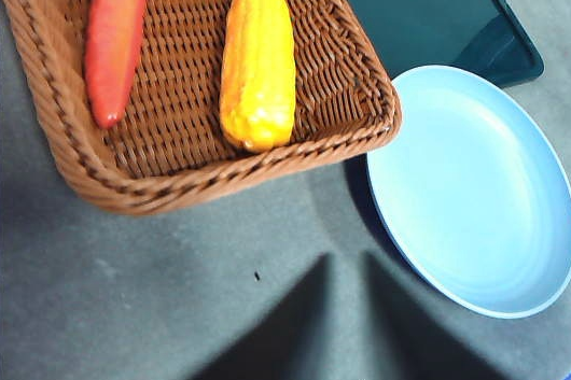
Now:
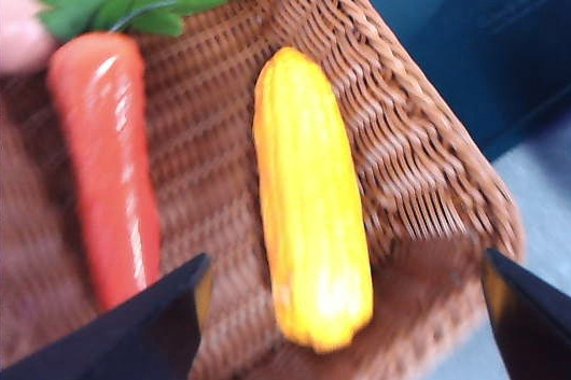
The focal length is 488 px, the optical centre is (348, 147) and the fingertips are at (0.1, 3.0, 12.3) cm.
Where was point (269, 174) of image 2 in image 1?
[236, 35]
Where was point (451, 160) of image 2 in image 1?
[362, 66]
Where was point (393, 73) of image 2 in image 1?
[333, 6]
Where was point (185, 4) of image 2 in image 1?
out of view
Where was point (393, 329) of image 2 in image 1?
[303, 141]
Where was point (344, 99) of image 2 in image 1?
[295, 25]
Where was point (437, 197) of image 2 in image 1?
[347, 95]
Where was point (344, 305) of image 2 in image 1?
[273, 116]
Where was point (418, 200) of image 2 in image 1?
[332, 100]
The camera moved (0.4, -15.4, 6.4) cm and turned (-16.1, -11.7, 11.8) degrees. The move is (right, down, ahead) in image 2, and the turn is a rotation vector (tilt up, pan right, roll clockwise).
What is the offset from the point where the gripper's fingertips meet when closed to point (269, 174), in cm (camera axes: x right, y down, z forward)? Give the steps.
Match in image 1: (236, 35)
Lens distortion: small
Corrected for the turn = (236, 35) rotated by (16.1, 11.7, -11.8) degrees = (295, -99)
Parallax in y = -99 - 174 = -273 px
Pixels from centre = -99 - 147 = -246 px
Depth = (focal length × move down - pixels from centre × move ahead) / parallax = (488 × (-15.4) - (-246) × 6.4) / (-273) = (-7515.2 - (-1574.4)) / (-273) = -5940.8 / (-273) = 21.8 cm
Right of the camera = (x - centre x) × depth / focal length = (269 - 348) × 21.8 / 488 = -3.5 cm
Down from the camera = (y - centre y) × depth / focal length = (174 - 147) × 21.8 / 488 = 1.2 cm
From the fingertips = (right, down, depth) - fingertips = (-3.5, 1.2, 21.8) - (0.1, 3.0, 12.3) = (-3.6, -1.8, 9.5) cm
If I closed now, would that point be between the fingertips? no
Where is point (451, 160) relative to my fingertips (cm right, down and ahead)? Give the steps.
Match in image 1: (362, 66)
Lens distortion: small
Corrected for the turn = (362, 66) rotated by (16.1, 11.7, -11.8) degrees = (435, -102)
Parallax in y = -102 - 160 = -262 px
Pixels from centre = -102 - 147 = -249 px
Depth = (focal length × move down - pixels from centre × move ahead) / parallax = (488 × (-15.4) - (-249) × 6.4) / (-262) = (-7515.2 - (-1593.6)) / (-262) = -5921.6 / (-262) = 22.6 cm
Right of the camera = (x - centre x) × depth / focal length = (451 - 348) × 22.6 / 488 = 4.8 cm
Down from the camera = (y - centre y) × depth / focal length = (160 - 147) × 22.6 / 488 = 0.6 cm
From the fingertips = (right, down, depth) - fingertips = (4.8, 0.6, 22.6) - (0.1, 3.0, 12.3) = (4.7, -2.4, 10.3) cm
If I closed now, would that point be between the fingertips? no
